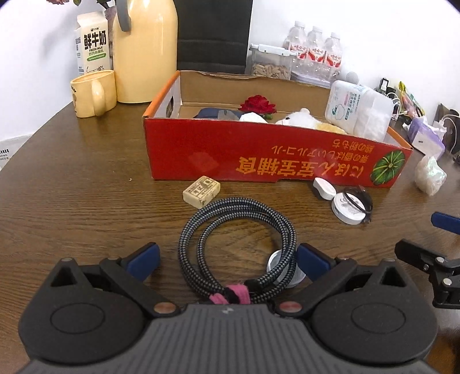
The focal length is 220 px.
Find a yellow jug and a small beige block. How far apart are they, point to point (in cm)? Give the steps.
Yellow jug: at (145, 49), depth ≈ 31.3 cm
Small beige block: at (201, 191), depth ≈ 19.2 cm
Offset across the image ≈ 29.6 cm
Depth offset = 31.3 - 19.2 = 12.1 cm
Straight-line distance = √(offset across the image² + depth offset²) = √(29.6² + 12.1²) = 32.0 cm
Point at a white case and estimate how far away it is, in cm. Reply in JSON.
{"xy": [323, 187], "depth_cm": 21.0}
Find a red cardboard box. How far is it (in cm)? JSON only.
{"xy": [276, 155], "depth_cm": 20.0}
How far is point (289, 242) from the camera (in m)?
0.15
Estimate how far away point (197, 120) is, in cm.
16.9
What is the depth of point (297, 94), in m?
0.37
